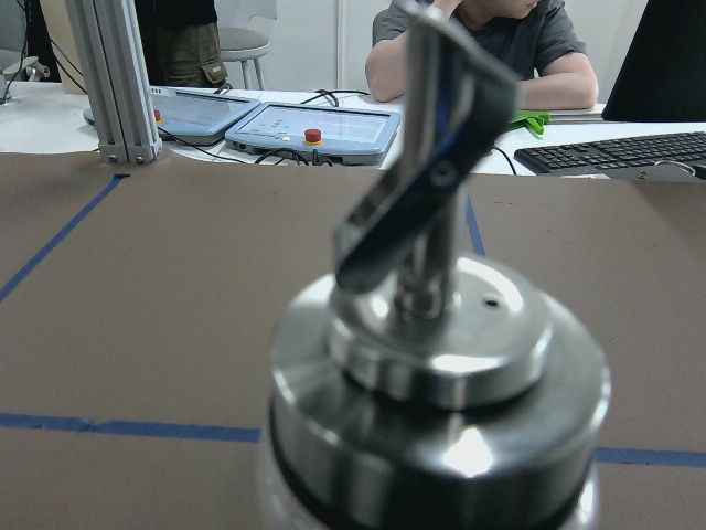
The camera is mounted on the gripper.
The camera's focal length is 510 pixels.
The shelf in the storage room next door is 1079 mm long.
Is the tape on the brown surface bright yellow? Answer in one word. No
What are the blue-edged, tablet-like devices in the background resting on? On a white table.
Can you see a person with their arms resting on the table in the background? Yes, a person in a dark short-sleeved shirt is leaning on the table.
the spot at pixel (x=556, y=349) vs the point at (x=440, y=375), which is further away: The spot at pixel (x=556, y=349).
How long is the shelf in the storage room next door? The shelf in the storage room next door is 1079 mm long.
